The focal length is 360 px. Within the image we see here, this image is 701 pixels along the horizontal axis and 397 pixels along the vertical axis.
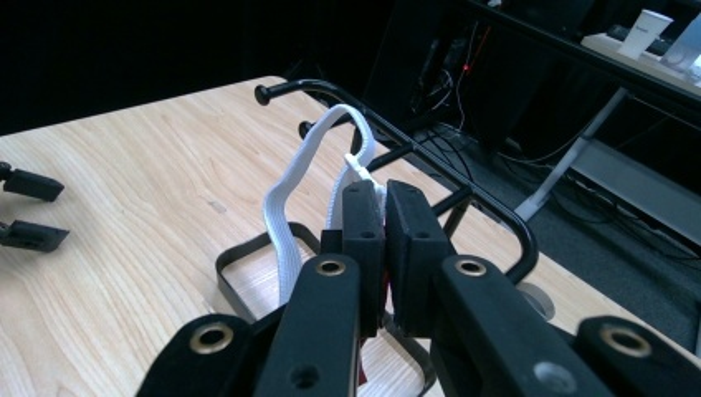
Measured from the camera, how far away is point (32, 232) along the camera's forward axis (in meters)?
0.30

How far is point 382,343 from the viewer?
316 millimetres

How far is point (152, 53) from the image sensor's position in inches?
33.28

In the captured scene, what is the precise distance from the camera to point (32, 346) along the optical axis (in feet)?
0.88

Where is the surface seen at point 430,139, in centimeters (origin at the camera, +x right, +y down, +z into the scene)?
(41.8, -30.2, 186.1)

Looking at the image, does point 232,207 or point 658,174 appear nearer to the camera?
point 232,207

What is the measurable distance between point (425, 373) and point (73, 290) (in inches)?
12.06

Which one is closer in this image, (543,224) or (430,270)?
(430,270)

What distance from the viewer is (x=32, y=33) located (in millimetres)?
657

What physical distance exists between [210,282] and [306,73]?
137.4 cm

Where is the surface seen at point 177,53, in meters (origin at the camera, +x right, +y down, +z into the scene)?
(-0.431, -0.362, 0.895)

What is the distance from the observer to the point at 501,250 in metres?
0.45

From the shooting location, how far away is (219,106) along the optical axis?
0.55 metres

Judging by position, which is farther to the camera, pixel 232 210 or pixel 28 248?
pixel 232 210

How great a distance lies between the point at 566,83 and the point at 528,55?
378 millimetres

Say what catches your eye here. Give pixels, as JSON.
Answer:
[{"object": "white strap", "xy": [276, 209]}]

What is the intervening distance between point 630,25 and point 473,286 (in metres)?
1.62

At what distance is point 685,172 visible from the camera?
146.6 cm
